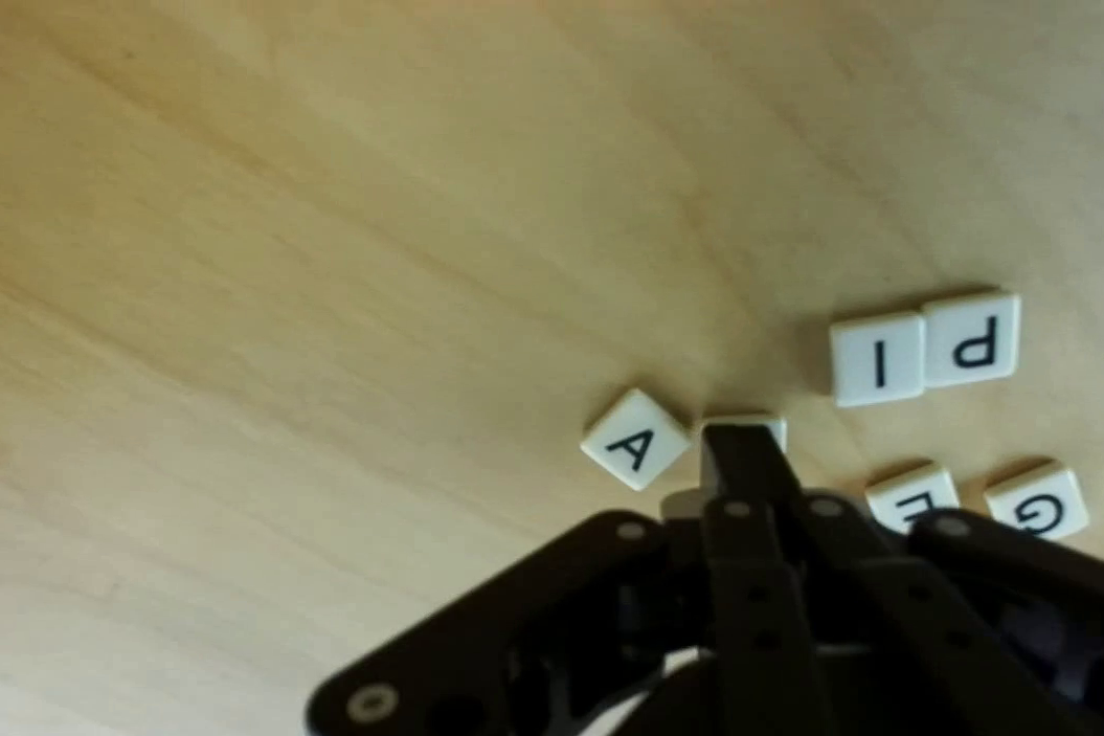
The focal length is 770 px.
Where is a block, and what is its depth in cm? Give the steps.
Position in the image: (637, 441)
Edge pixels: (608, 469), (665, 411)
Apparent size = sqrt((665 - 608)^2 + (469 - 411)^2) = 81 px
Actual size: about 1.9 cm
Depth = focal length * actual size / apparent size = 770 * 1.9 / 81 = 18.1 cm
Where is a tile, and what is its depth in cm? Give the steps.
Position in the image: (875, 343)
Edge pixels: (833, 366), (924, 352)
Apparent size = sqrt((924 - 833)^2 + (366 - 352)^2) = 92 px
Actual size: about 1.9 cm
Depth = focal length * actual size / apparent size = 770 * 1.9 / 92 = 15.9 cm
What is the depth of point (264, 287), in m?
0.161
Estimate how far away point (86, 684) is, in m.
0.217
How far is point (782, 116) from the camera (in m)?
0.143
